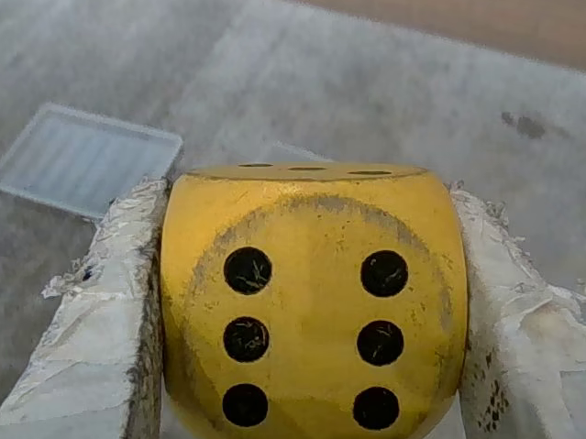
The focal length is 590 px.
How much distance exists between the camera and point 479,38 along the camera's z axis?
3.581 ft

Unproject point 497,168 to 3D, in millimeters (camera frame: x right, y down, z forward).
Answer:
(307, -77, 920)

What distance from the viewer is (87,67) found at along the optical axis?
1068 mm

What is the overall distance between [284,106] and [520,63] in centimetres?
41.6

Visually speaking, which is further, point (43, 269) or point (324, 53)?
point (324, 53)

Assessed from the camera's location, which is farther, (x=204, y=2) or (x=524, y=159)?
(x=204, y=2)

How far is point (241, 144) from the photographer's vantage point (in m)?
0.95

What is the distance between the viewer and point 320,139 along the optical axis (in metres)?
0.96

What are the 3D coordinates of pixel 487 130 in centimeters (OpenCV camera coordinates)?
(30.5, -14.0, 96.3)

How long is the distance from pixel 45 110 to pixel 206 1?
1.290 feet

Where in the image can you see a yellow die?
[313,316]

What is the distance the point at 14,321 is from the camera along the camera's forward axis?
782mm

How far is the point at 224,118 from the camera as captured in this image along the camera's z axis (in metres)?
0.99

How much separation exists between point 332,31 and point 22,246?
26.10 inches

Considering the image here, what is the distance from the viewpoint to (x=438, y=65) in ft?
3.44

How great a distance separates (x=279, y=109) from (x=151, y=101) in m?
0.22

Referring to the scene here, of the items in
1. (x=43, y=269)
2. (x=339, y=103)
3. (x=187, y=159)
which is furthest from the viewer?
(x=339, y=103)

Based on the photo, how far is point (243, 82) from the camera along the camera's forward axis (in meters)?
1.03
